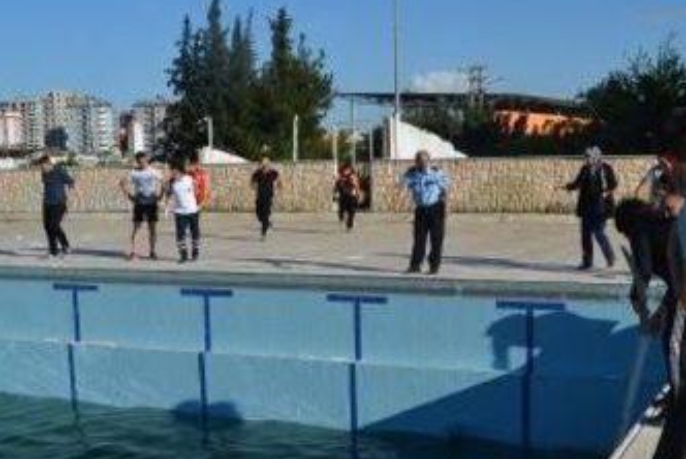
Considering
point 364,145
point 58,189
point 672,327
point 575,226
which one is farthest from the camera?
point 364,145

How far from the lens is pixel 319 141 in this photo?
57.0m

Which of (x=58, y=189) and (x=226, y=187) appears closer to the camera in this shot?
(x=58, y=189)

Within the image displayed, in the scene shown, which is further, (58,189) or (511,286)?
(58,189)

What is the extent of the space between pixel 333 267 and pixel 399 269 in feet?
3.47

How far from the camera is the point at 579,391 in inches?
415

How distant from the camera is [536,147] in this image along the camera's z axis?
45.4 m

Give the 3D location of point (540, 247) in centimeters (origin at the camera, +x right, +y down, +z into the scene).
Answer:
(346, 31, 2001)

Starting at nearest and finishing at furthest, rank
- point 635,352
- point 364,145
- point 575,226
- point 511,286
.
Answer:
point 635,352, point 511,286, point 575,226, point 364,145

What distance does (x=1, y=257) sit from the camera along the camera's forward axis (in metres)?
20.3

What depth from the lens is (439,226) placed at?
1576cm

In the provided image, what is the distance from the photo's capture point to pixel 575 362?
10.8 metres

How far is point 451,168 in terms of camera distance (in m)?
28.2

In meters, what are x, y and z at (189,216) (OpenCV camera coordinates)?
(-2.44, -0.21, 18.23)

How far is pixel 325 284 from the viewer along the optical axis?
13.4 m

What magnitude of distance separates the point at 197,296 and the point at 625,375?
494 cm

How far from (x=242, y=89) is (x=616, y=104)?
2899 cm

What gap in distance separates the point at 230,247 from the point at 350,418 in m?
9.87

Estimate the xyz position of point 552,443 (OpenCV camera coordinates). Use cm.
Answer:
(197, 201, 1068)

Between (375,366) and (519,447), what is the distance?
5.53 ft

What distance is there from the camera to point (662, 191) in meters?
8.04

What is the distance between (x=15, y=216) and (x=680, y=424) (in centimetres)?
3172

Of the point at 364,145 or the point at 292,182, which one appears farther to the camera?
the point at 364,145
